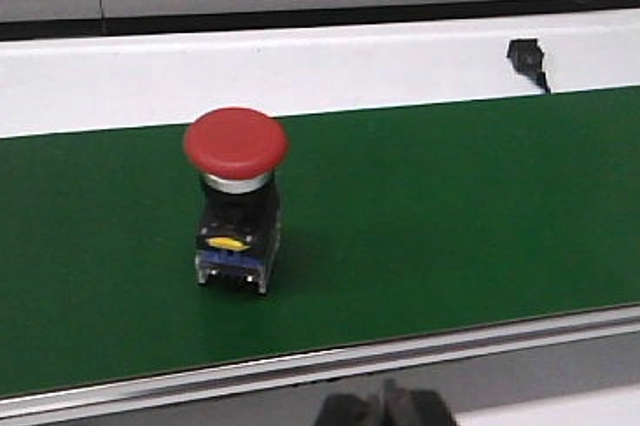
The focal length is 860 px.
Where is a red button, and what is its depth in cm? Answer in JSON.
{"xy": [238, 144], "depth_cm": 32.7}
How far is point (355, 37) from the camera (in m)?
0.615
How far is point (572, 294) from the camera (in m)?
0.383
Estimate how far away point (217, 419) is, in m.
0.403
